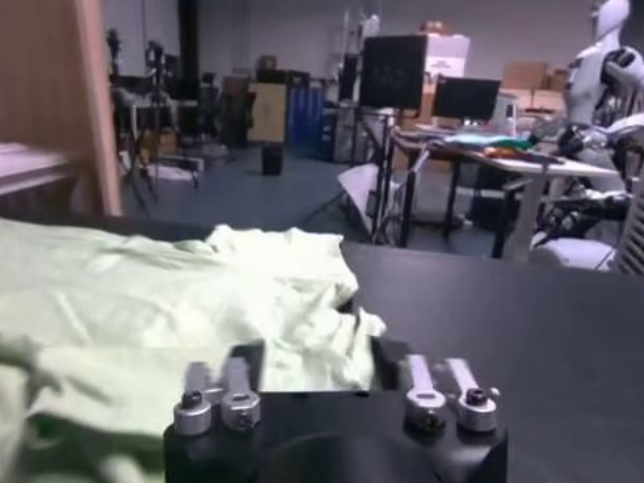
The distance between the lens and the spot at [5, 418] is 0.22 meters.
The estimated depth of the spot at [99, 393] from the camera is 0.23 meters.
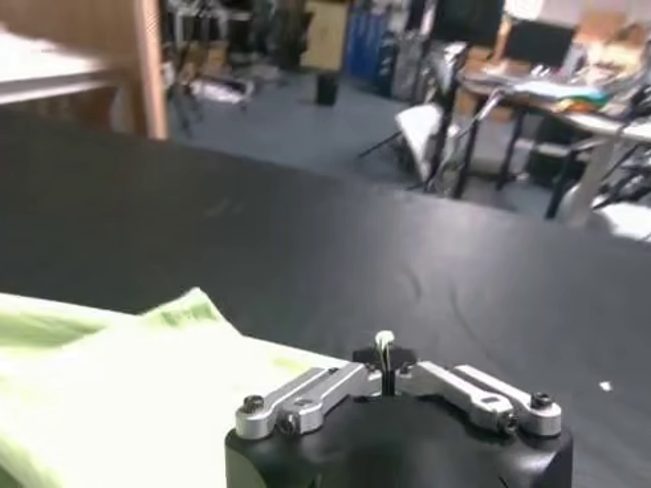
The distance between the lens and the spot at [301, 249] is 0.36 meters.
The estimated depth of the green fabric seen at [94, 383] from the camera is 0.22 meters.
